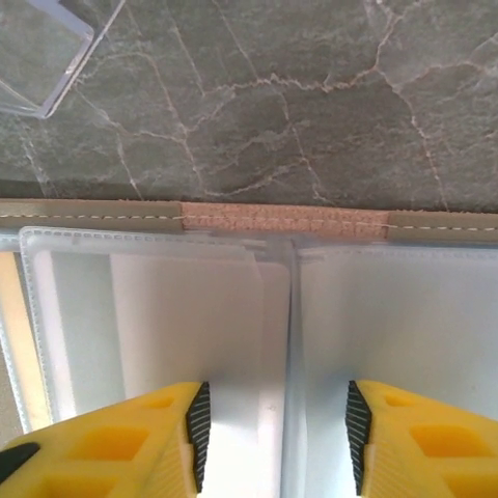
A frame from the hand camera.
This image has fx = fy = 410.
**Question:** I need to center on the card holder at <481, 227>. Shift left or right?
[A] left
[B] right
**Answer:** [B] right

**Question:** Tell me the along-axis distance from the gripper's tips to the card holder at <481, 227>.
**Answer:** 0.006 m

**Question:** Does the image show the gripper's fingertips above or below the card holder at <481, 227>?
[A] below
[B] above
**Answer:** [A] below

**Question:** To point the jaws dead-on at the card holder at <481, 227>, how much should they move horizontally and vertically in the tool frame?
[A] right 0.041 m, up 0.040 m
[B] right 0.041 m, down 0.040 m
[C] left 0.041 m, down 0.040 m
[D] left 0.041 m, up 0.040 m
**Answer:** [A] right 0.041 m, up 0.040 m

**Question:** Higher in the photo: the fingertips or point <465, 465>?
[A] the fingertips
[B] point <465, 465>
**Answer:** [A] the fingertips

